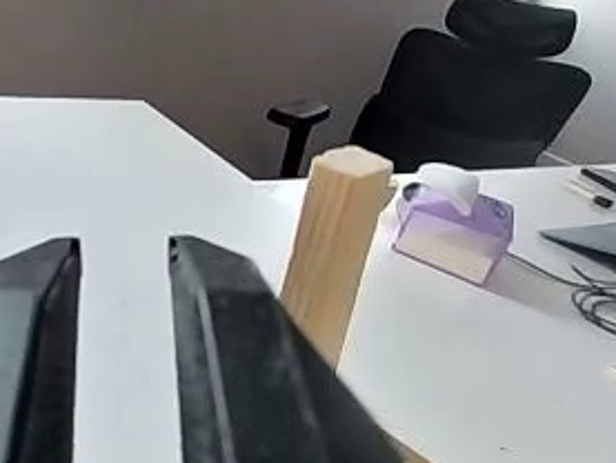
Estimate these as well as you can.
Input: Which of these two is further from the camera: point 561,203, point 565,450?
Output: Point 561,203
Input: Which of these two is further from the camera: point 470,321, point 421,379?
Output: Point 470,321
Input: Which of these two is further from the camera: point 134,176, point 421,366?
Output: Point 134,176
Input: i need the depth for point 412,219
Output: 77.6 centimeters
Input: what is distance between point 565,450 and point 561,203
Output: 62.2 centimeters
Input: how far apart point 421,366 and point 470,321
Output: 11.7 centimeters
